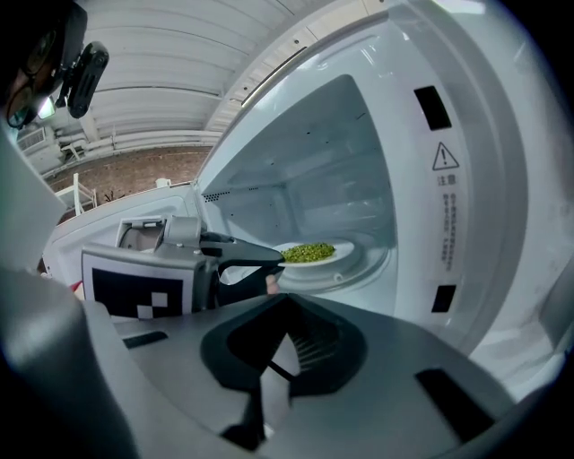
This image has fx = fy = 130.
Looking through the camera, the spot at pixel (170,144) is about 157.7 centimetres away.
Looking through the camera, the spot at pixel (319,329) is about 6.8 centimetres away.
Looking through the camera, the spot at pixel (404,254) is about 5.4 centimetres away.
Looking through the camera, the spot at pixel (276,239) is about 36.5 centimetres away.
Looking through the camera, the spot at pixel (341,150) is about 22.4 centimetres away.
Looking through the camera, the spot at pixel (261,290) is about 14.0 centimetres away.
